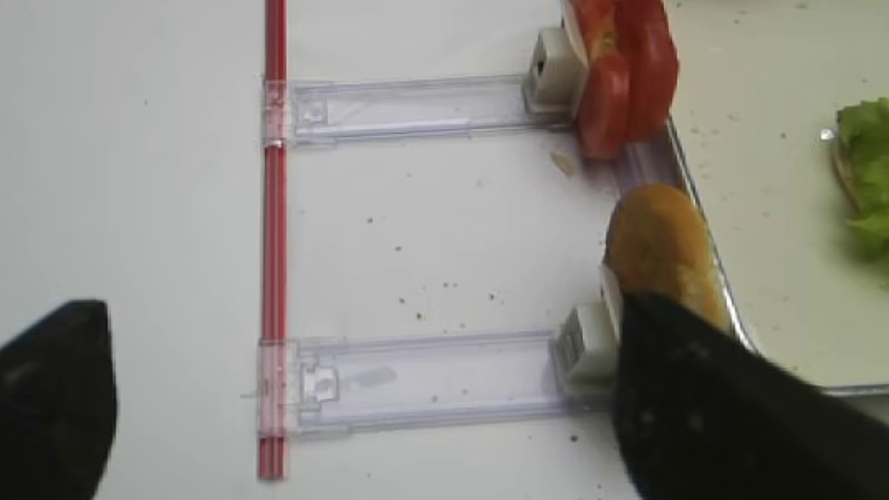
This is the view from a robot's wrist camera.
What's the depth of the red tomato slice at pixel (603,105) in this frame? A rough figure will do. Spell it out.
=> fourteen inches
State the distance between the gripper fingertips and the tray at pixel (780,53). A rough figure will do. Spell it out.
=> fifteen inches
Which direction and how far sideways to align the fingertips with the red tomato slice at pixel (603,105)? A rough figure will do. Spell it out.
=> right: four inches
